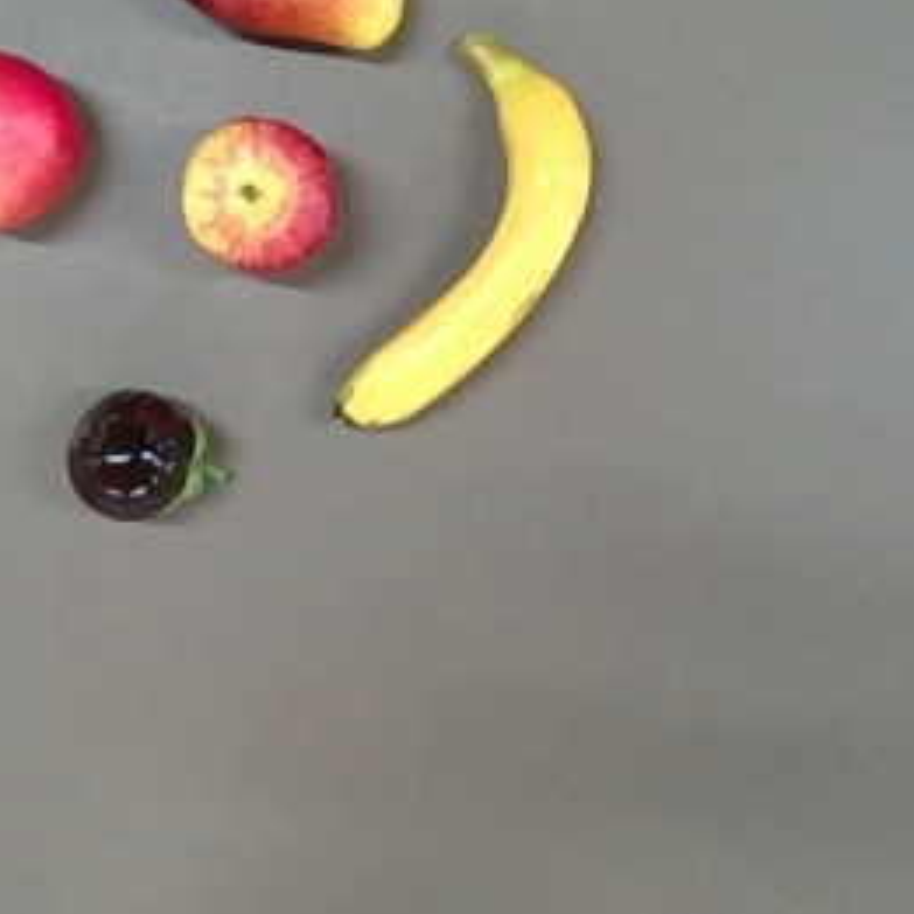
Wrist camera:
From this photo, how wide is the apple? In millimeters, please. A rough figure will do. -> about 69 mm
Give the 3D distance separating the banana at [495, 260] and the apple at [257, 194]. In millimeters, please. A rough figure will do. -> about 115 mm
